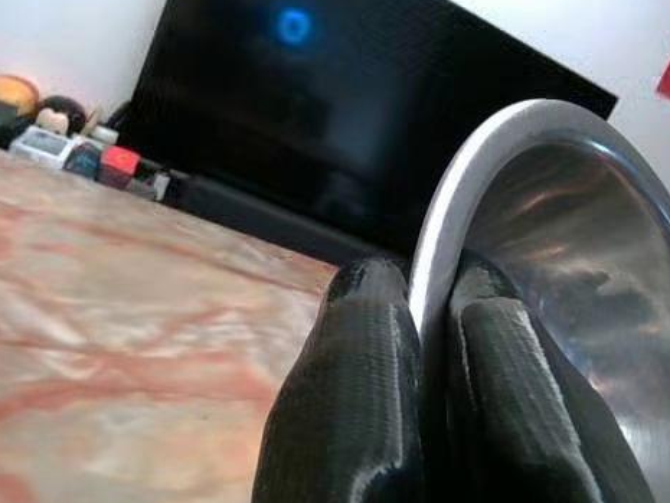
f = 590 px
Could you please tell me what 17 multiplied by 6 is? It is 102.
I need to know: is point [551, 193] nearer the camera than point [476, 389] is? no
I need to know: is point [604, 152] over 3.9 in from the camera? yes
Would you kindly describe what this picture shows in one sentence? Two dark gripper fingers pinch the edge of a metallic bowl, with a veined stone-like surface, a dark screen and a cluster of small colourful items behind.
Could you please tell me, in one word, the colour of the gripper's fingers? Black
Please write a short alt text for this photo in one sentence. A robot gripper holds the rim of a shiny metal bowl near a marble-patterned surface.
